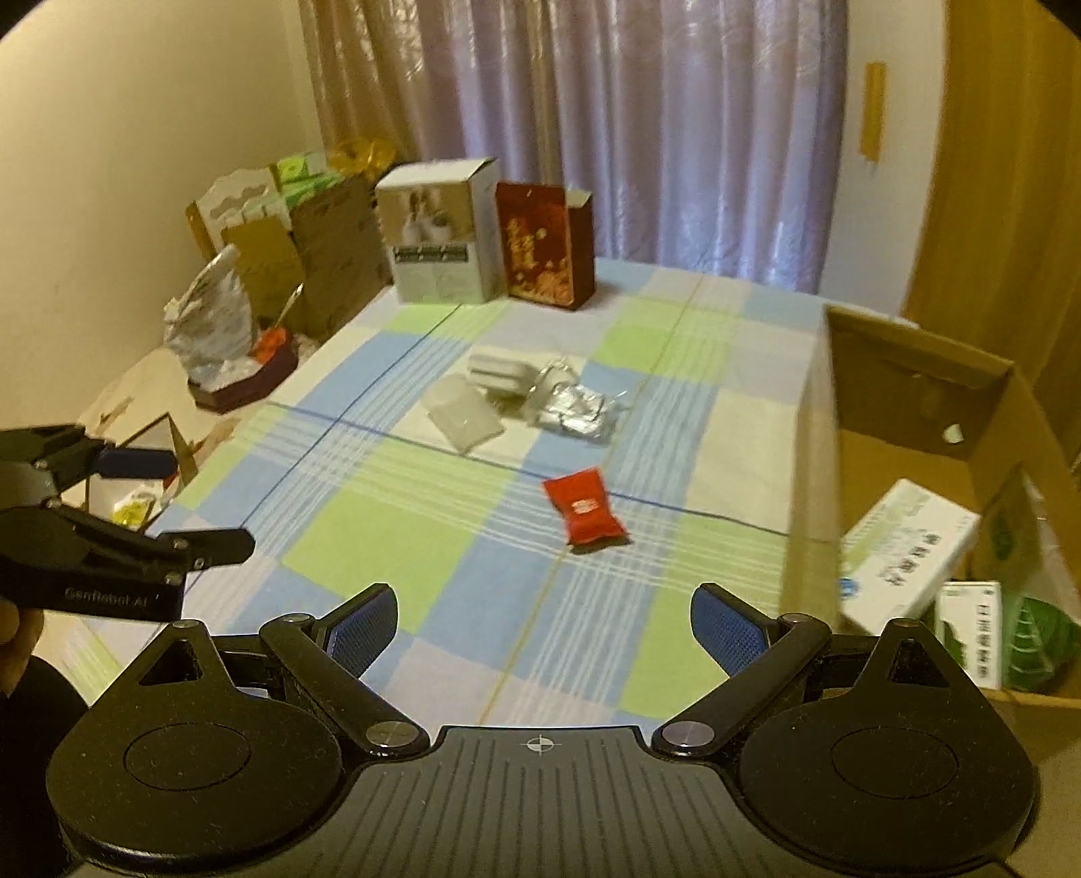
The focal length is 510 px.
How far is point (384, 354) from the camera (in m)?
0.583
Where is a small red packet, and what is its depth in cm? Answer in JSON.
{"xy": [580, 495], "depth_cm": 39.0}
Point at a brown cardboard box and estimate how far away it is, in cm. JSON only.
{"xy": [887, 392], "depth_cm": 38.1}
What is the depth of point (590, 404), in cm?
44.6
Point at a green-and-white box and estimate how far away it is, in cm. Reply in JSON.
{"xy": [906, 547], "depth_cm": 25.0}
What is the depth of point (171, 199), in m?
1.160
